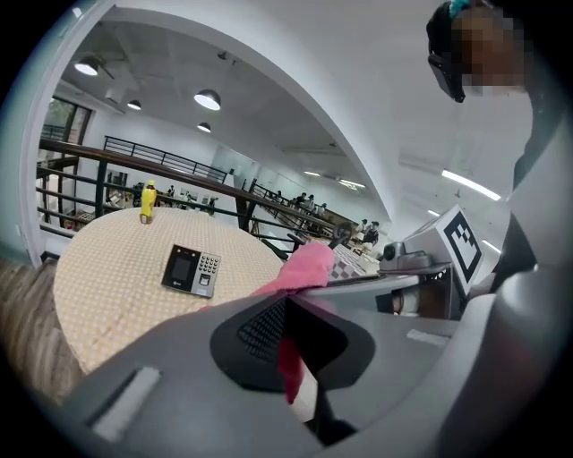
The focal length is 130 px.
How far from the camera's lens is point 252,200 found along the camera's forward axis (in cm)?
136.3

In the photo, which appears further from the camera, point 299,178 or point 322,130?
point 299,178

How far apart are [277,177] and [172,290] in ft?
25.63

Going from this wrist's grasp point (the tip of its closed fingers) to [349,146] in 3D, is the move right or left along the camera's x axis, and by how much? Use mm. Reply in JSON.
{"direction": "right", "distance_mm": 984}

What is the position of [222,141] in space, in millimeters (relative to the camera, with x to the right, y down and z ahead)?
(-3115, -4189, 5606)

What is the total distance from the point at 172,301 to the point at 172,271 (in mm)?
90

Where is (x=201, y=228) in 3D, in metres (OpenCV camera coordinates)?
(-0.540, 0.009, 0.785)

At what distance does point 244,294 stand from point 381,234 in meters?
7.02

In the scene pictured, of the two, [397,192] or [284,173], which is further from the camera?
[284,173]

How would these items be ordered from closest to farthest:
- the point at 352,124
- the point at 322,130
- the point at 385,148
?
1. the point at 352,124
2. the point at 385,148
3. the point at 322,130

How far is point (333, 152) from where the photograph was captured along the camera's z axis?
521.4 cm

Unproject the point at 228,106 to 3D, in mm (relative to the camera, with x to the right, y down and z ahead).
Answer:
(-2406, -5054, 4282)

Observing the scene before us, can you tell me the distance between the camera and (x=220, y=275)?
1.651ft

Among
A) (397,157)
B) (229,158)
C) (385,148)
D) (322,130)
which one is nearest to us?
(385,148)

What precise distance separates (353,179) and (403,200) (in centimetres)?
266.7

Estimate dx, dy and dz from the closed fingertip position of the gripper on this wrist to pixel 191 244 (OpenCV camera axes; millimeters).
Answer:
(-483, 34, 483)

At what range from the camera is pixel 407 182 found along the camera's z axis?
3.95 m

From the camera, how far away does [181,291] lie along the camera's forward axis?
1.101 feet

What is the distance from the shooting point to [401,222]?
16.815 ft

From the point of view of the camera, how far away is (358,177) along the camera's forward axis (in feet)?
19.42

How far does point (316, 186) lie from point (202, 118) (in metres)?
6.59

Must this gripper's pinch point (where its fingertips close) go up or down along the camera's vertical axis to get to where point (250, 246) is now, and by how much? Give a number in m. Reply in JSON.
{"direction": "down", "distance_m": 0.072}

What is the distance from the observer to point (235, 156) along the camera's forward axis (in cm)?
694.5

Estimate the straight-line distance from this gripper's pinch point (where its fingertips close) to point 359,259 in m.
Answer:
1.87

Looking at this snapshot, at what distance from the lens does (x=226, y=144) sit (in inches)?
227.18

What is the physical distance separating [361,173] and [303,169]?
507.4 centimetres

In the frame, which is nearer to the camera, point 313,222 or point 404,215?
point 313,222
